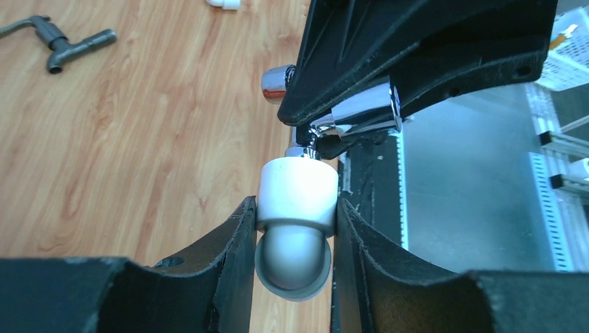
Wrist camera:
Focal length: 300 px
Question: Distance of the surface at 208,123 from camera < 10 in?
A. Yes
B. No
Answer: B. No

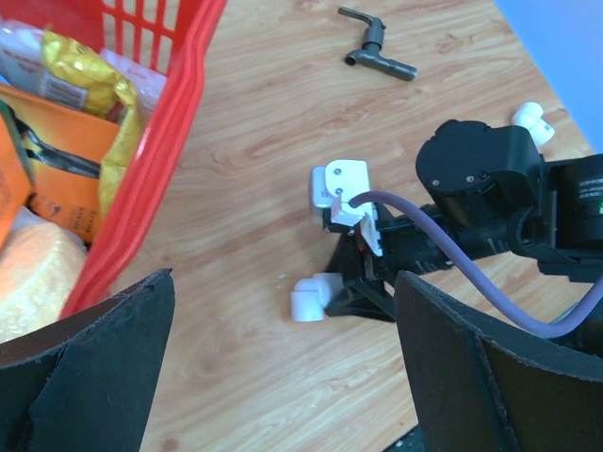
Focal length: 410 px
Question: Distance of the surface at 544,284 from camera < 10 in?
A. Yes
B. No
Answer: B. No

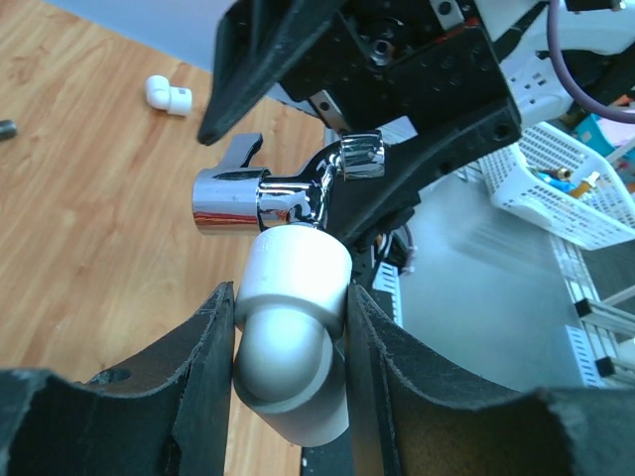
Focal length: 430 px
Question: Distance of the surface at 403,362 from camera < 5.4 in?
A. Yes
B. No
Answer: A. Yes

